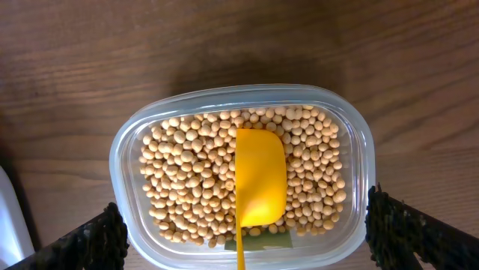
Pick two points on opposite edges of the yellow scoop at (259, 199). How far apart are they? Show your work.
Real size ~ 3.1 cm
Edges: (236, 199), (285, 199)
Apparent size = 285 - 236 = 49 px
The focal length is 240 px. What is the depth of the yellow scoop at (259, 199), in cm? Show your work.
Distance = focal length * real size / apparent size = 240 * 3.1 / 49 = 15.2 cm
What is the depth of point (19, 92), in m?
0.22
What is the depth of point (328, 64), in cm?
19.6
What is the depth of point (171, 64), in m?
0.20
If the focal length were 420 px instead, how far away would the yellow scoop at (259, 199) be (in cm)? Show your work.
Distance = focal length * real size / apparent size = 420 * 3.1 / 49 = 26.6 cm
